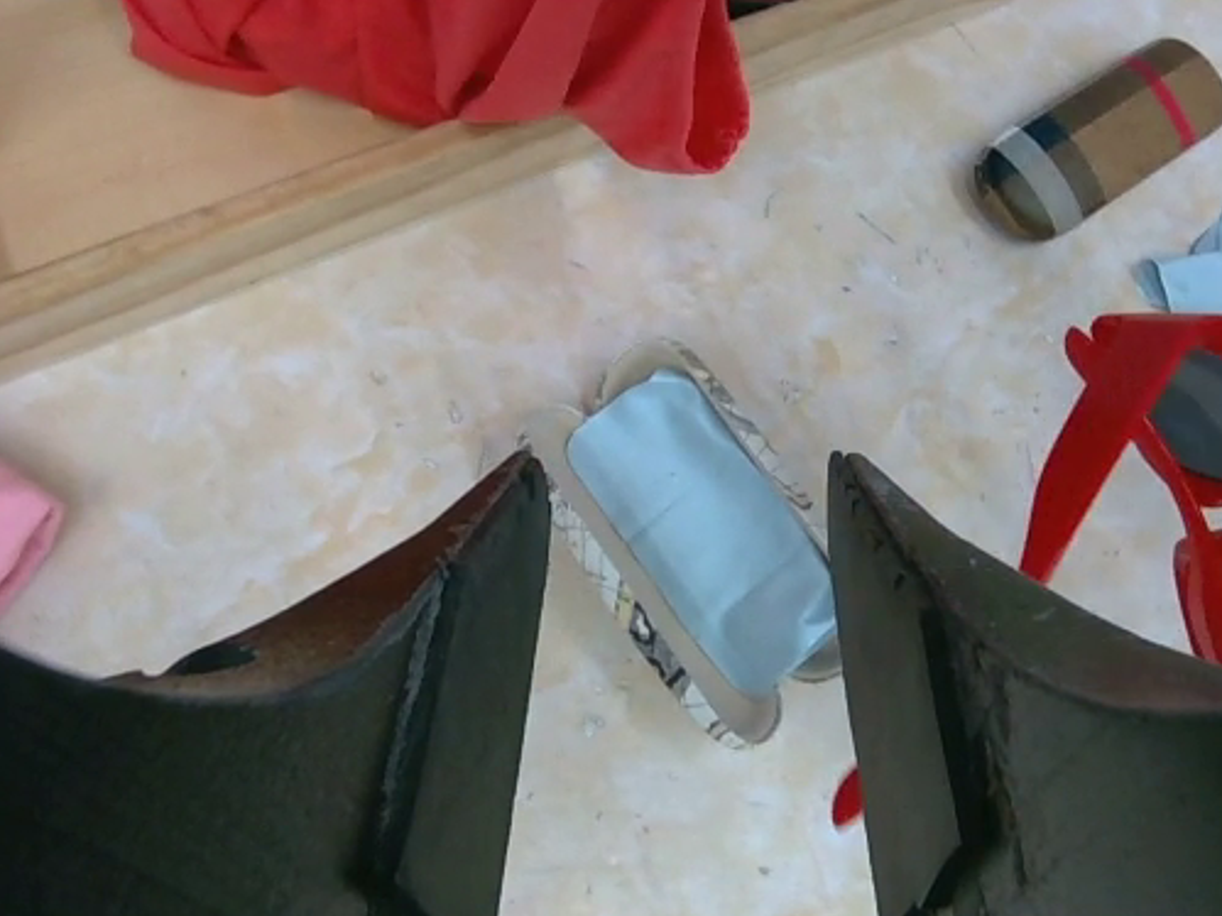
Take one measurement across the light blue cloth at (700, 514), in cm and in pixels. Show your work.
Physical size ~ 13.4 cm
Endpoints: (616, 397), (804, 660)
Size in pixels = sqrt((804 - 616)**2 + (660 - 397)**2) = 323 px
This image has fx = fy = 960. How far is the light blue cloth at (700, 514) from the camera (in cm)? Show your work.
Depth = focal length * physical size / size in pixels = 960 * 13.4 / 323 = 39.8 cm
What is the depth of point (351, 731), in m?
0.065
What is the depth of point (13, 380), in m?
0.404
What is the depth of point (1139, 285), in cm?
49.8
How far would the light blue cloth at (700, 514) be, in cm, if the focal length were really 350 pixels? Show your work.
Depth = focal length * physical size / size in pixels = 350 * 13.4 / 323 = 14.5 cm
